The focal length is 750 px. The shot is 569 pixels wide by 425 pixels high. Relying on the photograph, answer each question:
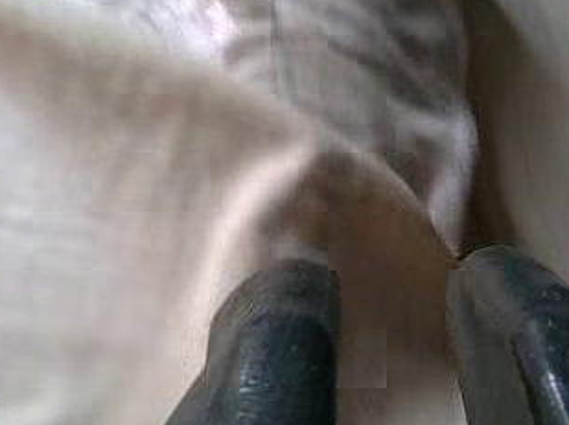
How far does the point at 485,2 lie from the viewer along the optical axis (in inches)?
17.38

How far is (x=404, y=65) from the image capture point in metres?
0.292

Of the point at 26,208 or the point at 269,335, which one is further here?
the point at 26,208

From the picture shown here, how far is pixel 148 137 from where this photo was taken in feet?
0.851

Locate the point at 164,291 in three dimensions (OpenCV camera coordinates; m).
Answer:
(-0.034, 0.023, 0.223)

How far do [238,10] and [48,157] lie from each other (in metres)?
0.088

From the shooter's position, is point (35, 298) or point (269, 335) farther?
point (35, 298)

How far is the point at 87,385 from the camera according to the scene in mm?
215

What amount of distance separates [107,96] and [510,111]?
229 mm

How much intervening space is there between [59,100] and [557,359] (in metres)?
0.251

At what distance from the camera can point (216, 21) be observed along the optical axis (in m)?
0.285

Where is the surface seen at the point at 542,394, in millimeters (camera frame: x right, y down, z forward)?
(23, 16, 62)

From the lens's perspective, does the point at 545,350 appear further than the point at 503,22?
No

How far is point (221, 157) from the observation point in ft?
0.804

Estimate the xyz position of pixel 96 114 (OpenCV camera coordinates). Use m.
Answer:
(-0.065, -0.035, 0.273)

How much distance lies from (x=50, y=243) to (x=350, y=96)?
0.373 feet

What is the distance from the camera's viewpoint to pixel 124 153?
259mm

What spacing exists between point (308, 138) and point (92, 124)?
82mm

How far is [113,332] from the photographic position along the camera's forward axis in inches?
8.72

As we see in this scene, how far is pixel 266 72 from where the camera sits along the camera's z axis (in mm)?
267

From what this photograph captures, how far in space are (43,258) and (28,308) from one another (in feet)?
0.057

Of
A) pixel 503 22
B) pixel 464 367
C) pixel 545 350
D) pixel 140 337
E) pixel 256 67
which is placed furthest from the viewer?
pixel 503 22

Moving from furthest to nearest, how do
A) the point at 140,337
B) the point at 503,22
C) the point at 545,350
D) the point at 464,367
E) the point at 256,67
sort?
the point at 503,22 > the point at 256,67 > the point at 140,337 > the point at 464,367 > the point at 545,350
